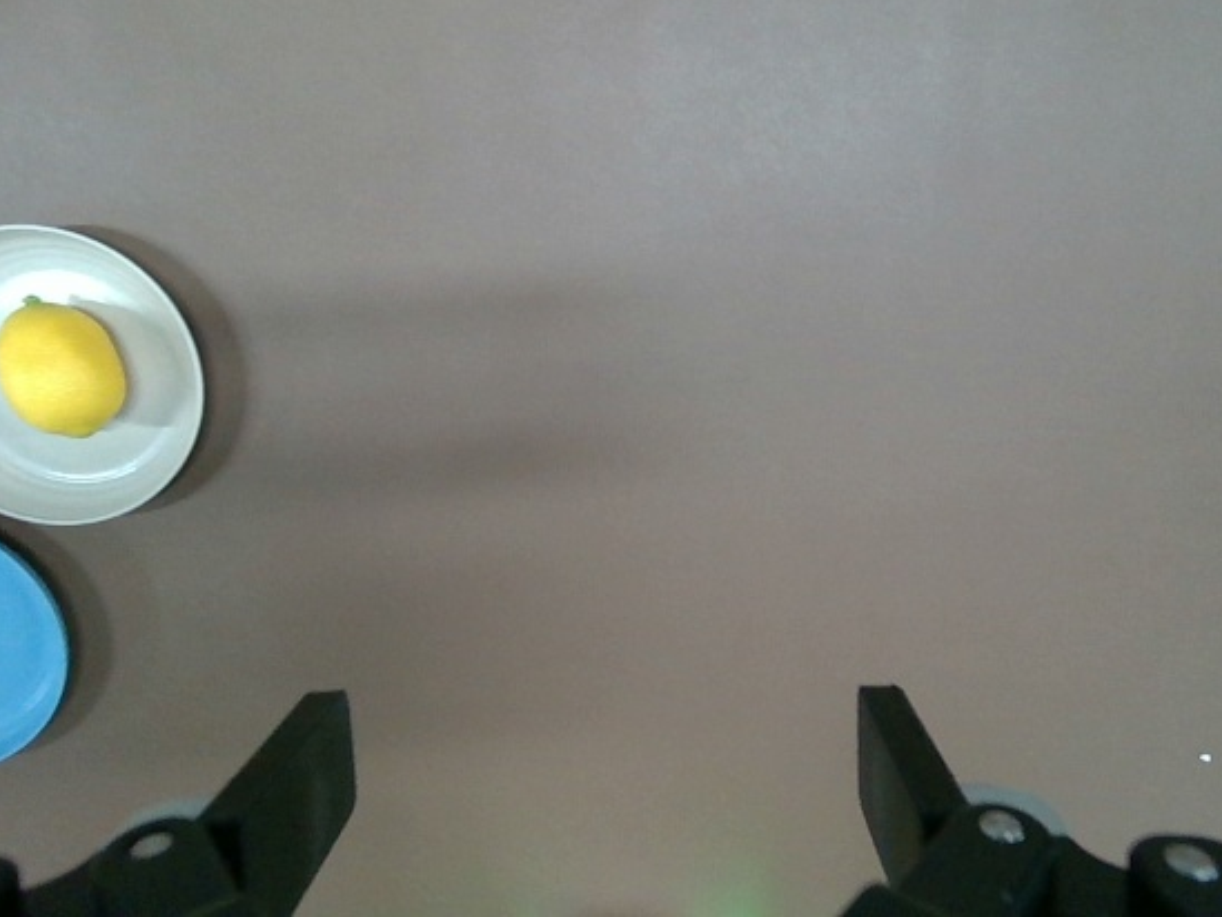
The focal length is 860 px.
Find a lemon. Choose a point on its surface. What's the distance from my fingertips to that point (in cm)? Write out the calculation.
Where the fingertips would meet: at (607, 699), depth ~ 16.4 cm
Lemon: at (58, 372), depth ~ 51.6 cm
Forward = object depth - fingertip depth = 51.6 - 16.4 = 35.2 cm
Right of the fingertips ~ -35.5 cm
Down from the fingertips ~ -6.8 cm
Straight-line distance = sqrt(forward**2 + right**2 + down**2) = sqrt(35.2**2 + (-35.5)**2 + (-6.8)**2) = 50.5 cm
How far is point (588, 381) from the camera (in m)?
0.593
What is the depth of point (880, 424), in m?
0.607
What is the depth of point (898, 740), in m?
0.128
